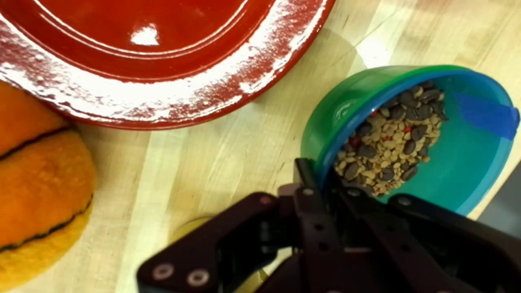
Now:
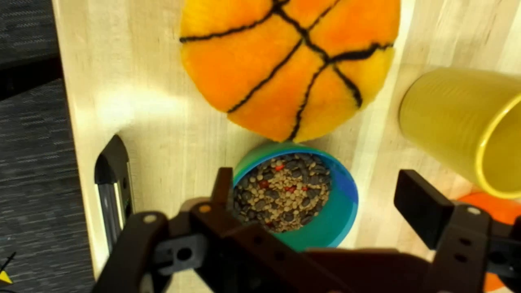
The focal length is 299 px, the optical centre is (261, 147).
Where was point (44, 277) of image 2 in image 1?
out of view
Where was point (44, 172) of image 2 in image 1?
out of view
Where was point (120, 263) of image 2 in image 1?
on the gripper
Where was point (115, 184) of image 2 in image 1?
out of view
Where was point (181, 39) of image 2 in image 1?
out of view
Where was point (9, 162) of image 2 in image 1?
out of view
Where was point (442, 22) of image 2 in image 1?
[216, 175]
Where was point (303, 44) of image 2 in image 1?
out of view
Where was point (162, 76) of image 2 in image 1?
out of view
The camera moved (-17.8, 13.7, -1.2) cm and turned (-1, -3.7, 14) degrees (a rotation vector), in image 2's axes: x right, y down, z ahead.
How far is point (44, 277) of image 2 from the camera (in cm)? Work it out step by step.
In image 1: out of view, so can't triangulate
Estimated depth: about 146.0 cm
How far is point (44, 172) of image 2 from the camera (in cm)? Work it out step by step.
In image 1: out of view, so can't triangulate
Estimated depth: about 128.1 cm
